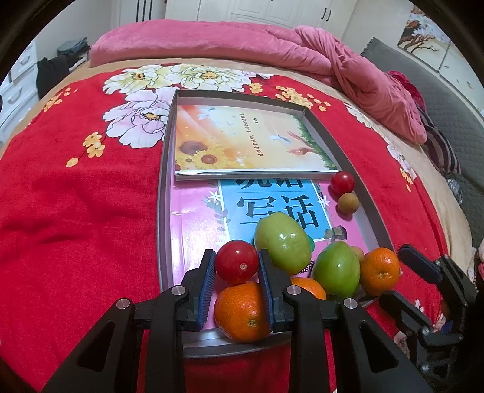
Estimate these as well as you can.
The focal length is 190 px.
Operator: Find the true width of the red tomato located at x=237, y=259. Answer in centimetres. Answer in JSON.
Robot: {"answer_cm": 2.6}
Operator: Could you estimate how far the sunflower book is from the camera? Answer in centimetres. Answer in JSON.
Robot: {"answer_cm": 20.4}
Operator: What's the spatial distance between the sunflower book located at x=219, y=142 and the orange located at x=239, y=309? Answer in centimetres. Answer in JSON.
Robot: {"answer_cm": 17.3}
